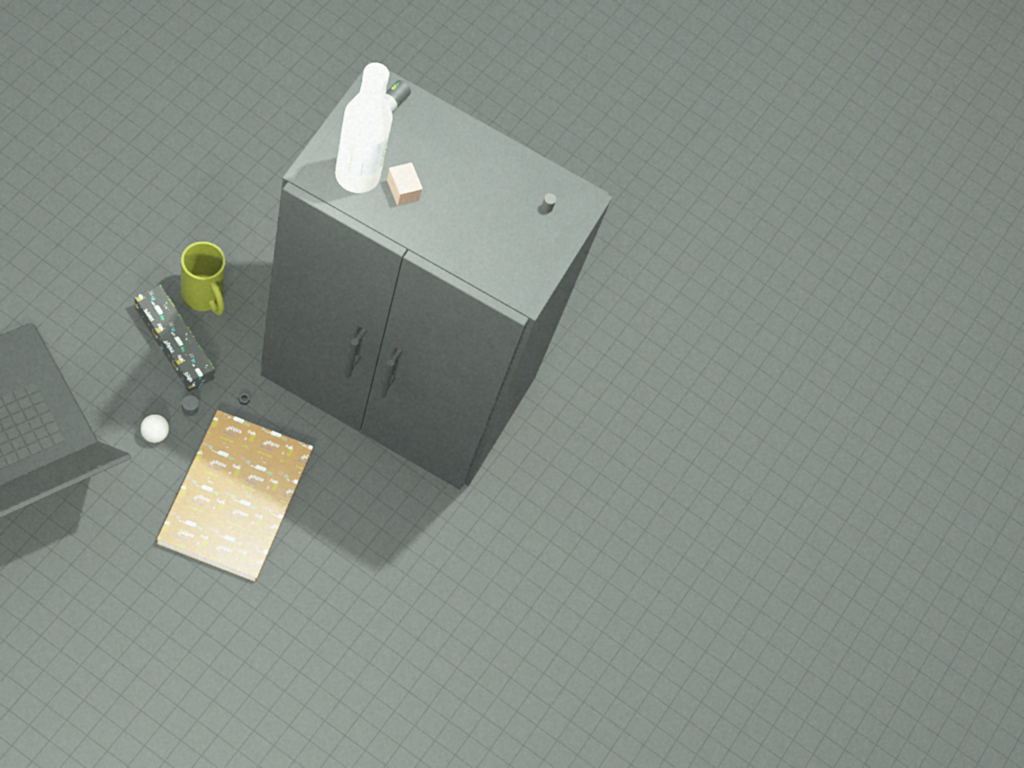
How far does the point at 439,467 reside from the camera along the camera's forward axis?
285.7 centimetres

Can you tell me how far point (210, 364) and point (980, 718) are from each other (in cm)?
134.3

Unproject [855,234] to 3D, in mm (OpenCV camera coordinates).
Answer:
(614, -267, 3239)

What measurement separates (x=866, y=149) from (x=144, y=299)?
134.4 cm

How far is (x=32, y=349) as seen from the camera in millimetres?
2852

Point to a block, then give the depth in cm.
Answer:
(404, 184), 241.0 cm

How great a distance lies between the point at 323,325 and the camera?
8.746ft

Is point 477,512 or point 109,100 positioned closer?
point 477,512

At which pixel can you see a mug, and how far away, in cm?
[203, 277], 296.9 cm

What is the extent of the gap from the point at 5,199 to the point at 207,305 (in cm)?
38.3

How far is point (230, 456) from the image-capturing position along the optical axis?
2.826m

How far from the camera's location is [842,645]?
9.475ft

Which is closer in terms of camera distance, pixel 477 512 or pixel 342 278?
pixel 342 278

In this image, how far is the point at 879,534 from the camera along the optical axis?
298.6 cm

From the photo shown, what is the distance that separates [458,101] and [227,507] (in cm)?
88.1

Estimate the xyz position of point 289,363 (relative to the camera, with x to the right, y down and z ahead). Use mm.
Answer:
(-347, -32, 2825)

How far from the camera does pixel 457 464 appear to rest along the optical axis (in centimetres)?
281.6

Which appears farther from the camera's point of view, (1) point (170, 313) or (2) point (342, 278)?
(1) point (170, 313)

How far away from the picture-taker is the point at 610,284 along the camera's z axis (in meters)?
3.104
